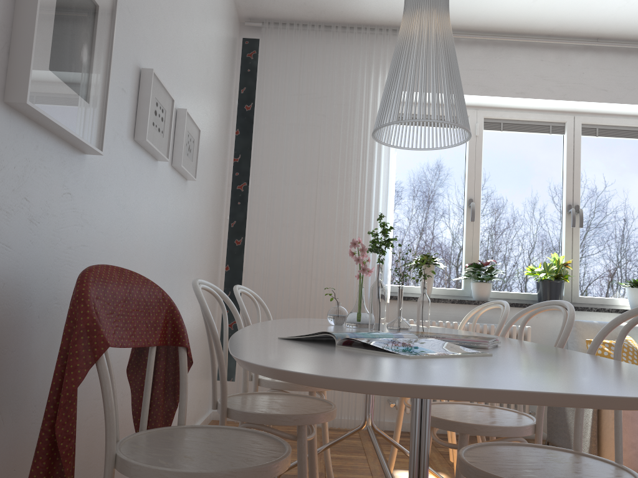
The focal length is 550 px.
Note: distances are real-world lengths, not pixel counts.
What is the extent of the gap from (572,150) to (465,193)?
0.90 meters

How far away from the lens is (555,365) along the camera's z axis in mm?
1026

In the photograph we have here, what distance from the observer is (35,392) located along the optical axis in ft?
4.62

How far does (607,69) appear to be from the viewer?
4.10 meters

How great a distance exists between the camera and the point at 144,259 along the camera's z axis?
2.21 m

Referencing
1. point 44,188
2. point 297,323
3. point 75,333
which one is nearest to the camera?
point 75,333

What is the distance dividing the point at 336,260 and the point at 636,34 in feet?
8.87

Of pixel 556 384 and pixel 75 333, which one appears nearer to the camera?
pixel 556 384

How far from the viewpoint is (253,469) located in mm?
1136

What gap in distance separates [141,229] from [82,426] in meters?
0.77

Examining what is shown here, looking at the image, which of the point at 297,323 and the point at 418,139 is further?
the point at 418,139

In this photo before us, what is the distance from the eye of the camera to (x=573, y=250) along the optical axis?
165 inches

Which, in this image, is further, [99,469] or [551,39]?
[551,39]

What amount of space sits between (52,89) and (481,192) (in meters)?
3.49

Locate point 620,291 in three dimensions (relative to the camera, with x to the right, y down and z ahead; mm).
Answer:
(2291, 327, 4202)

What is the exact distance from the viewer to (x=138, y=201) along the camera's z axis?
6.90ft

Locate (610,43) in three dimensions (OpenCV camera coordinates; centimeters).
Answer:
(213, -150, 404)

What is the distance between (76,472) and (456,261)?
316 centimetres

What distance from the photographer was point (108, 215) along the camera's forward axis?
1811mm

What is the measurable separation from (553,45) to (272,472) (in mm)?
4008

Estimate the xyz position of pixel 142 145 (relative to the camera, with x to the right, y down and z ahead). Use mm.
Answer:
(-665, -390, 2081)

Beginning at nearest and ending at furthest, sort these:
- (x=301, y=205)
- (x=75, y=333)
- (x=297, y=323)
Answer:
(x=75, y=333) < (x=297, y=323) < (x=301, y=205)

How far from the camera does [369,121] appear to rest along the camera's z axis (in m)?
4.00
